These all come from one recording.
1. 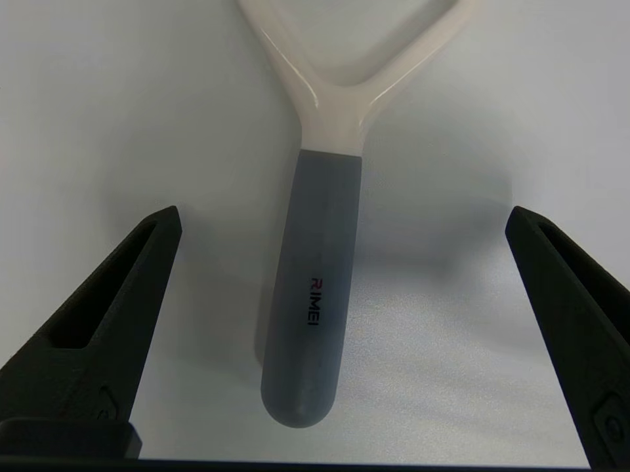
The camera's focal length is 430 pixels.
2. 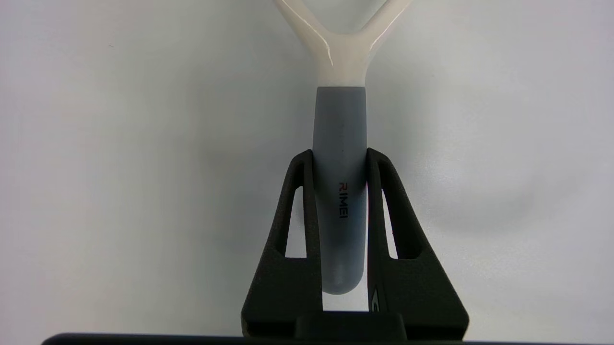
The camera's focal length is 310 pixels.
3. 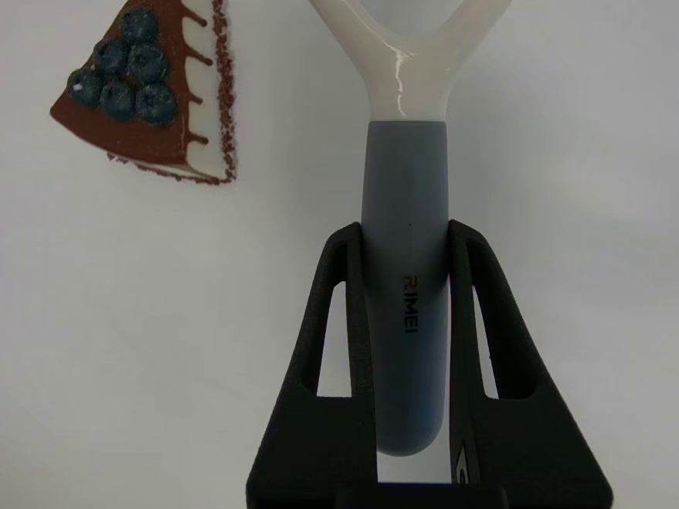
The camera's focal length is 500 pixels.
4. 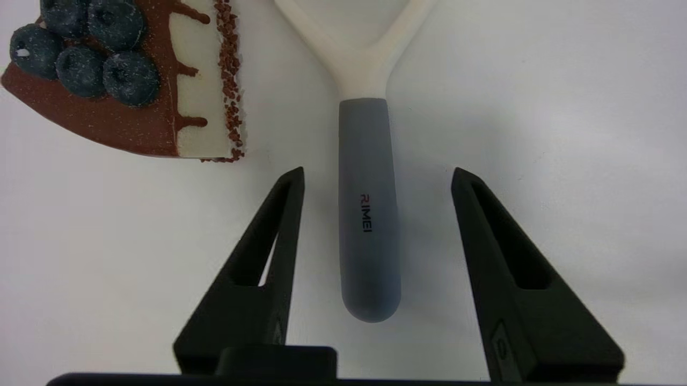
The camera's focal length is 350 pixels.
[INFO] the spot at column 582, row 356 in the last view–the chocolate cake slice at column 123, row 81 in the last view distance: 13 cm.
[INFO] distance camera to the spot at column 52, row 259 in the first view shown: 13 cm.
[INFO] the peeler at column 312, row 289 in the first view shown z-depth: 12 cm.
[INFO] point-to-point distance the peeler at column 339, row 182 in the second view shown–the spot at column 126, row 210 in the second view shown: 11 cm.
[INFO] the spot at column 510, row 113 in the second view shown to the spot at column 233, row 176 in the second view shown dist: 13 cm.
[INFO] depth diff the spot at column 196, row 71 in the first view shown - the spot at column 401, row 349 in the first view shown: -2 cm.
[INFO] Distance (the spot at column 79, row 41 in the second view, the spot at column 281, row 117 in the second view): 9 cm.
